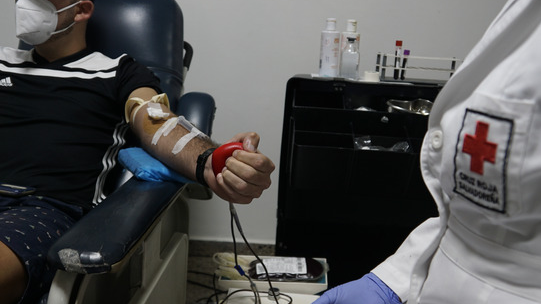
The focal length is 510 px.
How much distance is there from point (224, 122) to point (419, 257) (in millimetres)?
1515

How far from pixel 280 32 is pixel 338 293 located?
4.68 ft

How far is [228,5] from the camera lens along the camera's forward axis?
2.12 m

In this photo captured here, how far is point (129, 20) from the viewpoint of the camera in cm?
175

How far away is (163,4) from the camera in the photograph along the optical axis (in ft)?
5.74

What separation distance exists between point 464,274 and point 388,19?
1633 mm

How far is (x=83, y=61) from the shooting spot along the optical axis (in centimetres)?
162

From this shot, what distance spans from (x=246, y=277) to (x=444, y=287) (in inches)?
38.9

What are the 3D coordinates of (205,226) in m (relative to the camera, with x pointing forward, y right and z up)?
(2.39, -0.31, -0.35)

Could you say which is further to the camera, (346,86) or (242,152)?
(346,86)

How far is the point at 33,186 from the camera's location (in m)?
1.42

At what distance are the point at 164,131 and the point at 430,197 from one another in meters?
0.83

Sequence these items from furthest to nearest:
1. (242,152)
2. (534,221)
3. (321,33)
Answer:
(321,33)
(242,152)
(534,221)

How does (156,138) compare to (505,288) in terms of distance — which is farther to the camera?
(156,138)

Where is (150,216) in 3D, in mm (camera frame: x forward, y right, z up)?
(1063, -255, -137)

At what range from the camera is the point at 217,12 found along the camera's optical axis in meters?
2.13

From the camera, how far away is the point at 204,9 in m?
2.13

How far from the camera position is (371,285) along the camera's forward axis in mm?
936

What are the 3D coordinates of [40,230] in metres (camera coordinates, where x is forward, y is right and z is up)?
(1.21, -0.56, -0.19)

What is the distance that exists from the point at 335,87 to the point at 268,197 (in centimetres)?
77

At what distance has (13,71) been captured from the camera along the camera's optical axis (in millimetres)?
1615

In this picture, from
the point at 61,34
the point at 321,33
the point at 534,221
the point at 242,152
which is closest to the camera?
the point at 534,221

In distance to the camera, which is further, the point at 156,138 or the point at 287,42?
the point at 287,42
